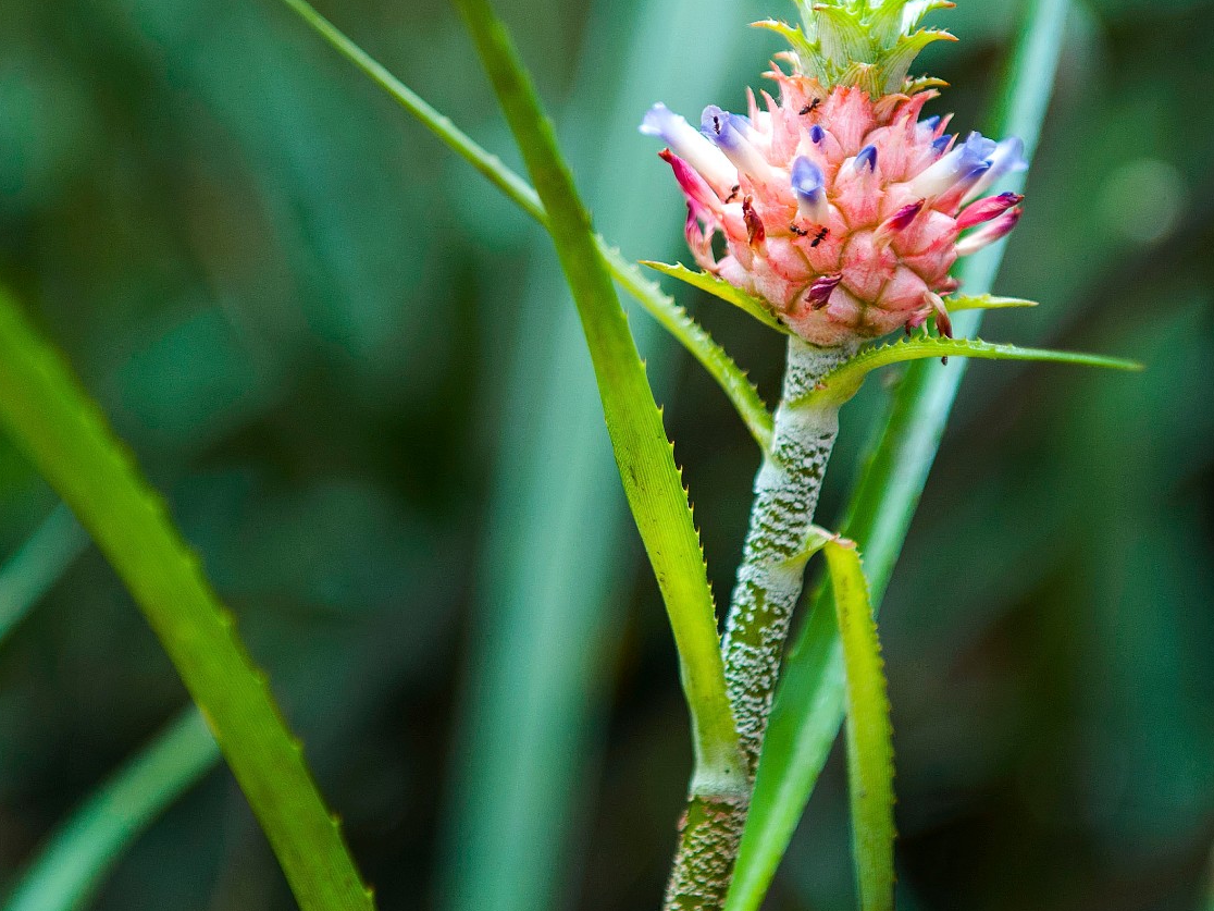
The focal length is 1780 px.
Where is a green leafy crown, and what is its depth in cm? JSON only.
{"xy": [857, 34], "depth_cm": 27.4}
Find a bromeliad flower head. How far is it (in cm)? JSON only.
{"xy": [841, 172], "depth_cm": 26.9}
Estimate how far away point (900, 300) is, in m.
0.261
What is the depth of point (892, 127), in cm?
27.5
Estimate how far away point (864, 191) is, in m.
0.265
